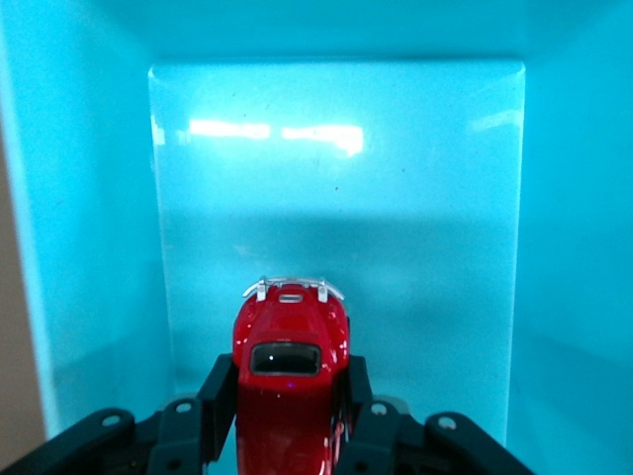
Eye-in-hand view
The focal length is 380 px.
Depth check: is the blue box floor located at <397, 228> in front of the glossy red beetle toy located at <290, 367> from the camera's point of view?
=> no
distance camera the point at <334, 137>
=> 22.6 centimetres from the camera.
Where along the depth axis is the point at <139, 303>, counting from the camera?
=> 20.3 centimetres or so.
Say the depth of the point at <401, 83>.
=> Close to 22.3 centimetres.
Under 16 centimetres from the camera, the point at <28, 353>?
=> no
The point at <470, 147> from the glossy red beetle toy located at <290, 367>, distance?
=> 17.7 centimetres or so.
